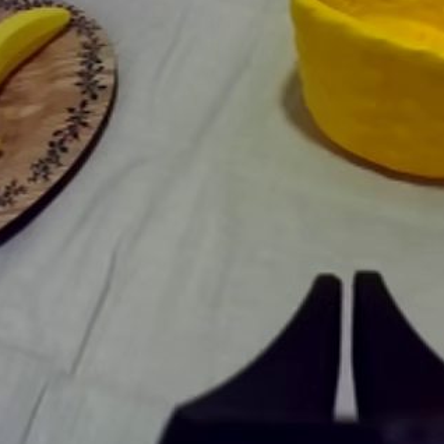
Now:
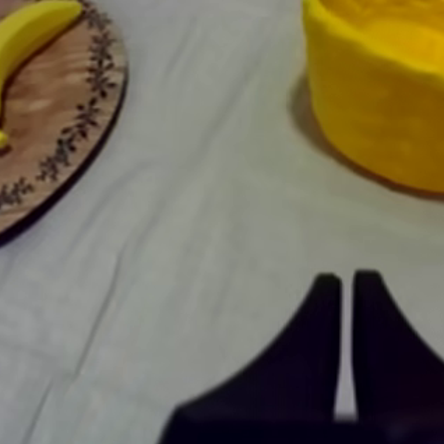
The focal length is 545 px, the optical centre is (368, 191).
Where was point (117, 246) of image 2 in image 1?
[112, 243]
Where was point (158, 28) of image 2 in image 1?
[147, 32]
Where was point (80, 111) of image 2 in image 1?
[71, 113]
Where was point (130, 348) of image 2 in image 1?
[127, 345]
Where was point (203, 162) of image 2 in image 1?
[196, 158]
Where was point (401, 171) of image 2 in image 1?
[397, 156]
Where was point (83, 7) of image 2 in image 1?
[71, 15]
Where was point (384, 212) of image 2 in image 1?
[382, 200]
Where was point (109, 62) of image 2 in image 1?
[99, 65]
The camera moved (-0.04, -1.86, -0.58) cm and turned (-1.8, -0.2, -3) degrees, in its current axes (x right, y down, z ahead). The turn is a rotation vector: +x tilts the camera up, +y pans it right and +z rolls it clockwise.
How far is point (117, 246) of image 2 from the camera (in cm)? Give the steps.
In image 1: (112, 243)
Lens distortion: too large to triangulate
Depth: about 29.1 cm
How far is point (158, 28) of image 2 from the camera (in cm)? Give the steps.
In image 1: (147, 32)
Lens distortion: too large to triangulate
Depth: about 41.3 cm
